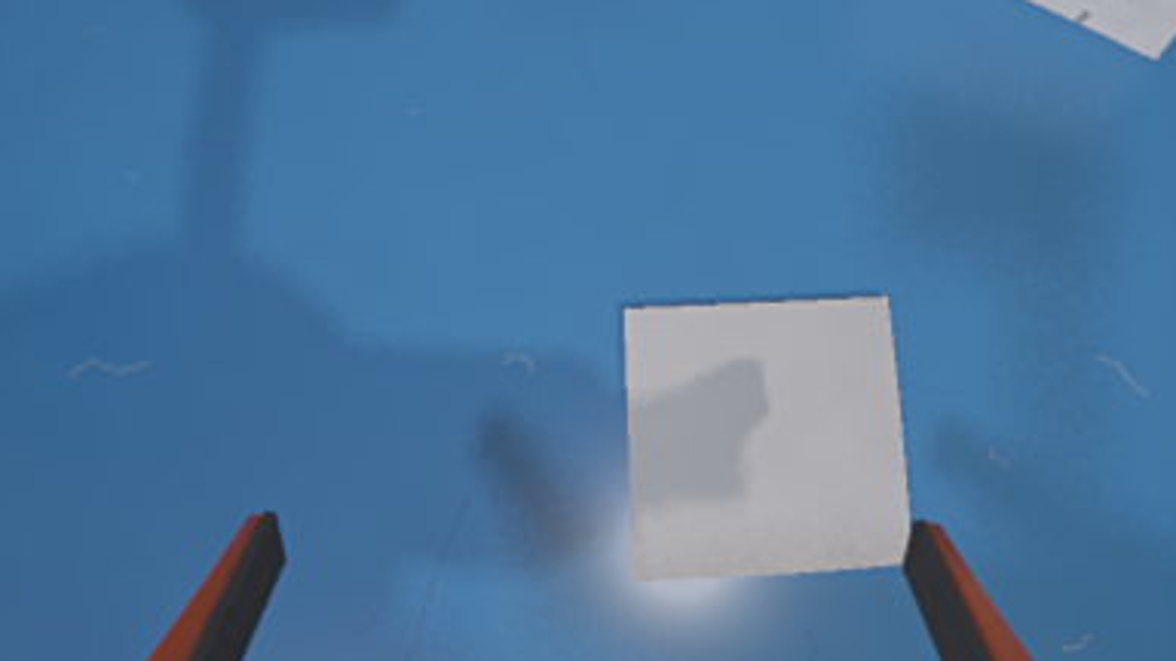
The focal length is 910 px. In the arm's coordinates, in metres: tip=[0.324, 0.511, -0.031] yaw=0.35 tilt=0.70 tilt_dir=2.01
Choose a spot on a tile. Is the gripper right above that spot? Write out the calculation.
Tile: at (764, 439)
Going straight down, the gripper lands at: (614, 557)
Offset right in the image ~ 0.033 m
Offset up in the image ~ 0.026 m
Image right, in the arm's axes = (cos(yaw), sin(yaw)) = (cos(0.35), sin(0.35)) = (0.939, 0.343)
Image up, in the arm's axes = (-sin(yaw), cos(yaw)) = (-0.343, 0.939)
Move = offset right * image right + offset up * image up = 0.033 * (0.939, 0.343) + 0.026 * (-0.343, 0.939) = (0.022, 0.036) m
Goal = tip + move = (0.324, 0.511) + (0.022, 0.036) = (0.346, 0.547) m
Length of the move = sqrt(0.022**2 + 0.036**2) = 0.042 m
Lined up (within 0.02 m)? 0.042 >= 0.02, so no
